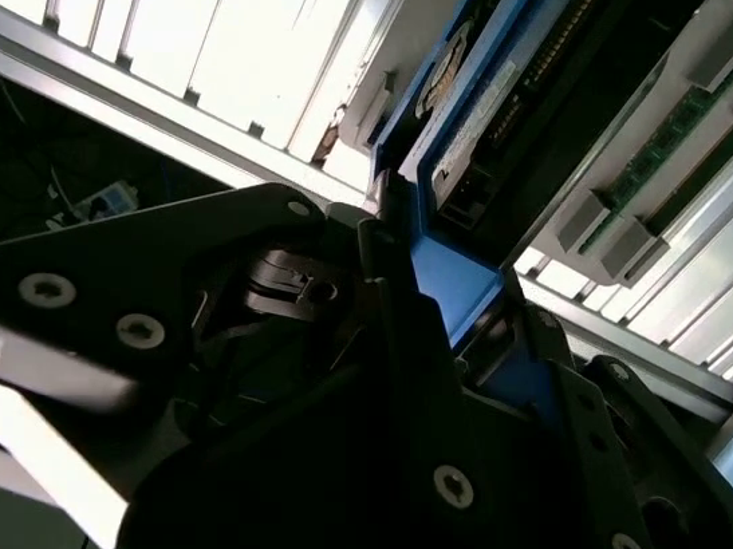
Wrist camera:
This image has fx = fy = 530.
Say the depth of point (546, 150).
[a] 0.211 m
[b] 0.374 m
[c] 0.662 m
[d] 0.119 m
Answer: d
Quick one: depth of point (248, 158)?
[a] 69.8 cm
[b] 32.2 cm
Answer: b
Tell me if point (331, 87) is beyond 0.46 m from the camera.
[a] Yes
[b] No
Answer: b
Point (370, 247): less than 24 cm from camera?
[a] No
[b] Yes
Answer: b
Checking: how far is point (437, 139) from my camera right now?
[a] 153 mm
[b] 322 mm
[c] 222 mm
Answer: a
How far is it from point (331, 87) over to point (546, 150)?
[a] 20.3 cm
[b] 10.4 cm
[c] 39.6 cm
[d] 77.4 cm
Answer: a
